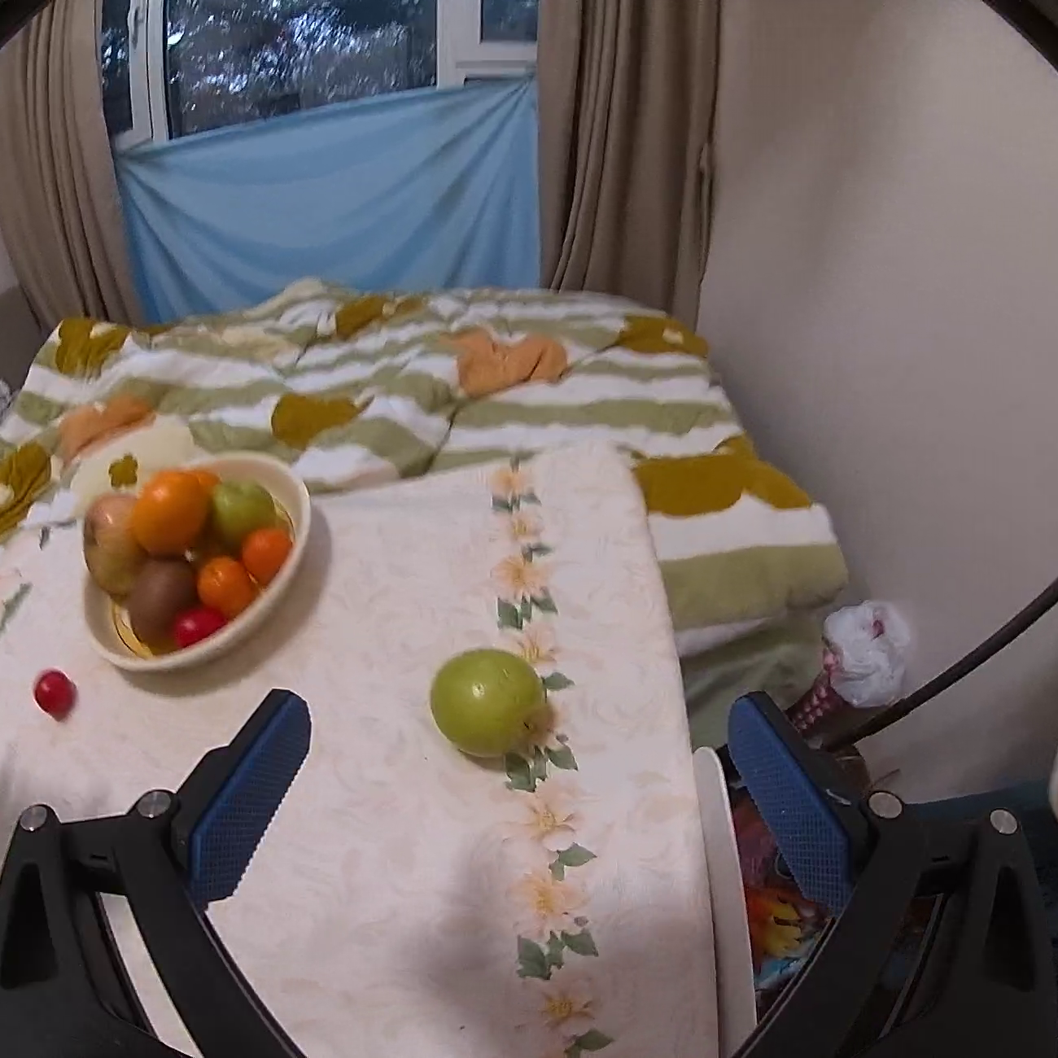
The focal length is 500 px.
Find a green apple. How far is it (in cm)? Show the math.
Location: (489, 696)
Edges: (455, 746), (513, 654)
Span in pixels = sqrt((513 - 455)**2 + (746 - 654)**2) = 109 px
True span ~ 5.1 cm
Distance = focal length * true span / span in pixels = 500 * 5.1 / 109 = 23.4 cm
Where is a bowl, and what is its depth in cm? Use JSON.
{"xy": [114, 640], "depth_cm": 25.7}
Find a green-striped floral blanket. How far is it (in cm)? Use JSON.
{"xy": [331, 380], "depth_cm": 86.0}
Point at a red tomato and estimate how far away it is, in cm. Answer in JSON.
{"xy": [199, 622], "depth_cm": 25.6}
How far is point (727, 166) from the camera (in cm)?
83.5
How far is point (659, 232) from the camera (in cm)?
111.1
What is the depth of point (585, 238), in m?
1.124
